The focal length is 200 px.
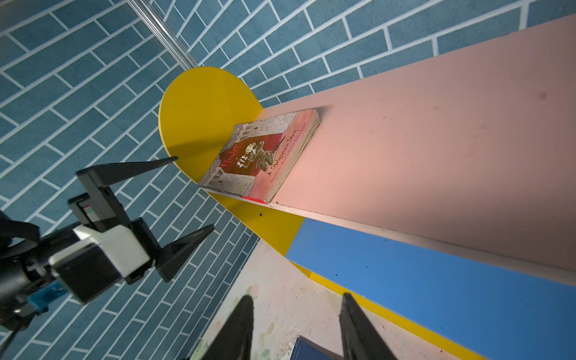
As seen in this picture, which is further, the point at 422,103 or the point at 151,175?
the point at 151,175

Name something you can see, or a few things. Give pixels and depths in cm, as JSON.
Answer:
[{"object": "red-pink-grey illustrated cover", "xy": [262, 156], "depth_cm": 27.2}]

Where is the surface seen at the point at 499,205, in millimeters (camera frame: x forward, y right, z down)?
(108, 111, 9)

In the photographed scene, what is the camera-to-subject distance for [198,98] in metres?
0.34

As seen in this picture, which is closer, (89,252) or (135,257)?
(89,252)

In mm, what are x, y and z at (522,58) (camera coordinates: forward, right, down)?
(157, 179, -92)

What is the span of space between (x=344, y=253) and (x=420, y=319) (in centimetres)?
15.9

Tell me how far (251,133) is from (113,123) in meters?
0.45

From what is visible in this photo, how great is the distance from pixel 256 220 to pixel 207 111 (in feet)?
0.73

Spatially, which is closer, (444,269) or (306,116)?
(306,116)

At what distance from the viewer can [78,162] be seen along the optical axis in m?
0.49

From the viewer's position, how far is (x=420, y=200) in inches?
5.19

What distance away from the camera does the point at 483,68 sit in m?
0.17

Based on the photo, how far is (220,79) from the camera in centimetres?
36.3

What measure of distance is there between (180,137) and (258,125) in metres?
0.13

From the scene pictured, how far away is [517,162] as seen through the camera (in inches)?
4.54

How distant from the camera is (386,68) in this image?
0.37 m

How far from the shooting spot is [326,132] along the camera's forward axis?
0.24m
